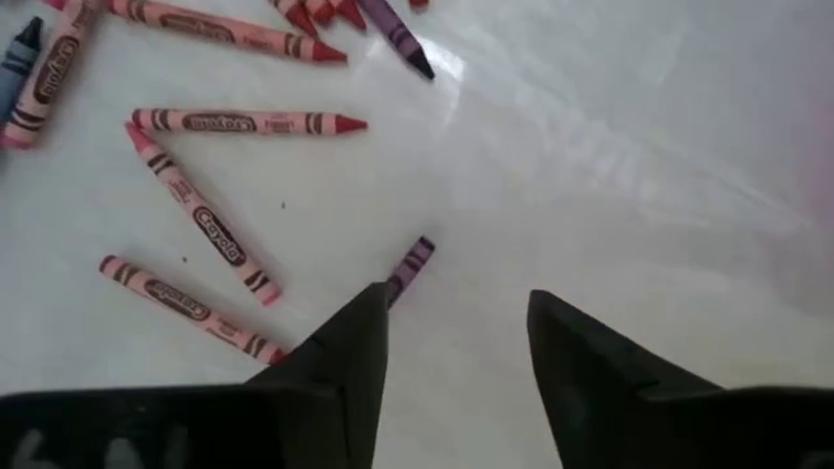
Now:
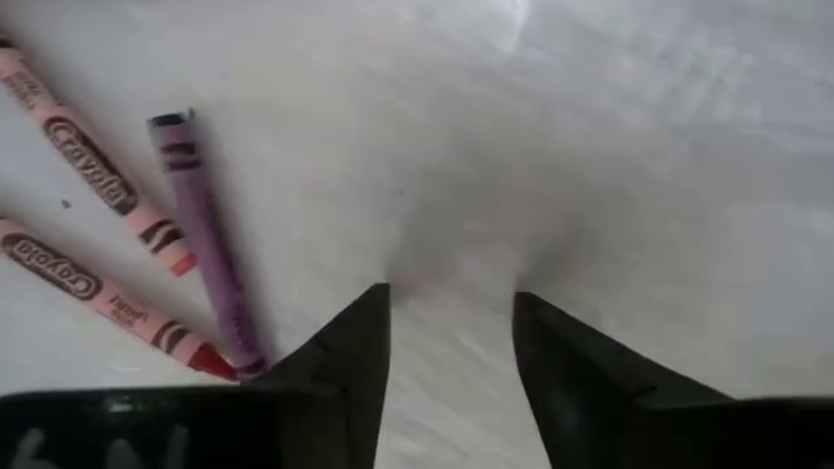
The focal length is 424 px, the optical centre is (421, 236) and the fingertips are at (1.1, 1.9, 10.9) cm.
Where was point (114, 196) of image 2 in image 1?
[232, 254]
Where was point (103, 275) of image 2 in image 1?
[211, 307]
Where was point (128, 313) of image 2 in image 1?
[229, 328]
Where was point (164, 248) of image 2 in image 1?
[260, 288]
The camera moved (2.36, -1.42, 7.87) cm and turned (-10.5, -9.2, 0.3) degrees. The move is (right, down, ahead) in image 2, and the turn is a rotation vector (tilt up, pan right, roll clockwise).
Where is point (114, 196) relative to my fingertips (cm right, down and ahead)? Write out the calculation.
In image 1: (232, 254)
Lens distortion: small
Without the rotation = (232, 254) rotated by (10.5, 9.2, -0.3) degrees = (308, 178)
Shift in x = 308 - 114 = 194 px
Pixels from centre = 308 - 421 = -113 px
Depth = (focal length * move right - pixels from centre * move ahead) / shift = (424 * 2.36 - (-113) * 7.87) / 194 = (1000.64 - (-889.31)) / 194 = 1889.95 / 194 = 9.7 cm
Right of the camera = (x - centre x) * depth / focal length = (114 - 421) * 9.7 / 424 = -7.0 cm
Down from the camera = (y - centre y) * depth / focal length = (196 - 236) * 9.7 / 424 = -0.9 cm
From the fingertips = (right, down, depth) - fingertips = (-7.0, -0.9, 9.7) - (1.1, 1.9, 10.9) = (-8.1, -2.8, -1.2) cm
Would closing now pinch that exact spot? no
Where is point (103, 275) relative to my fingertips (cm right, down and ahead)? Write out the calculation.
In image 1: (211, 307)
Lens distortion: small
Without the rotation = (211, 307) rotated by (10.5, 9.2, -0.3) degrees = (293, 227)
Shift in x = 293 - 103 = 190 px
Pixels from centre = 293 - 421 = -128 px
Depth = (focal length * move right - pixels from centre * move ahead) / shift = (424 * 2.36 - (-128) * 7.87) / 190 = (1000.64 - (-1007.36)) / 190 = 2008 / 190 = 10.6 cm
Right of the camera ~ -8.1 cm
Down from the camera ~ 1.0 cm
From the fingertips = (right, down, depth) - fingertips = (-8.1, 1.0, 10.6) - (1.1, 1.9, 10.9) = (-9.2, -0.9, -0.3) cm
Would closing now pinch that exact spot? no
